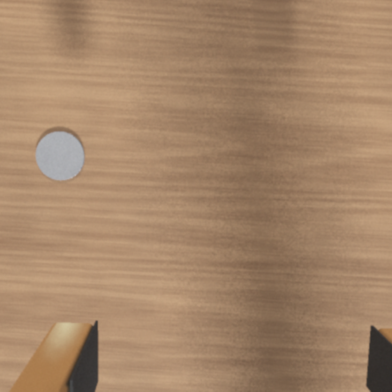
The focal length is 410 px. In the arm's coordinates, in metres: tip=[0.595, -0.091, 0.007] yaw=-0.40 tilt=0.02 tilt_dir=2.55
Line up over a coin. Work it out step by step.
Coin: at (60, 155)
Spot straight below the gripper: (213, 262)
Error right in the image ~ -0.071 m
Error up in the image ~ 0.048 m
Image right, in the arm's axes = (cos(yaw), sin(yaw)) = (cos(-0.40), sin(-0.40)) = (0.921, -0.389)
Image up, in the arm's axes = (-sin(yaw), cos(yaw)) = (0.389, 0.921)
Move = error right * image right + error up * image up = -0.071 * (0.921, -0.389) + 0.048 * (0.389, 0.921) = (-0.047, 0.072) m
Target = tip + move = (0.595, -0.091) + (-0.047, 0.072) = (0.548, -0.019) m
Length of the move = sqrt((-0.047)**2 + 0.072**2) = 0.086 m
Already lined up (within 0.02 m)? 0.086 >= 0.02, so no
